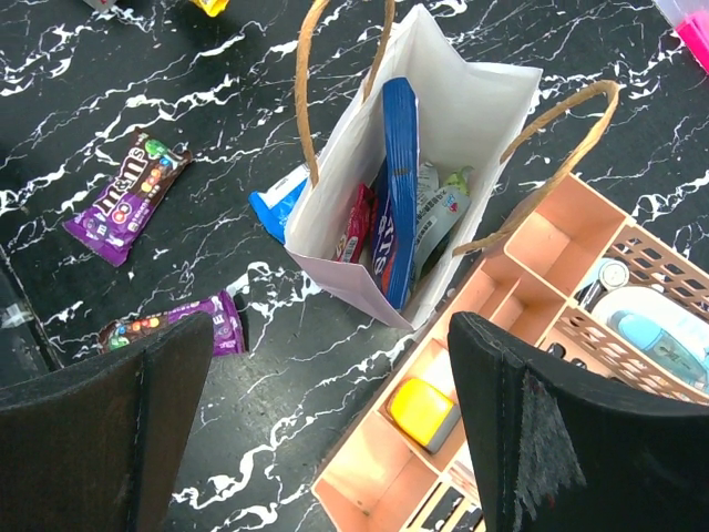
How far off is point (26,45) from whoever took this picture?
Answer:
44.8 cm
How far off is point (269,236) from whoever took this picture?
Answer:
42.1 cm
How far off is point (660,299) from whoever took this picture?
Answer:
36.9 cm
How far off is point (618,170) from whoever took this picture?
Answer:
43.0 cm
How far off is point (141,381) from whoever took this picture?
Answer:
9.6 cm
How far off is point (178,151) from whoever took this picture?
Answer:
43.3 cm
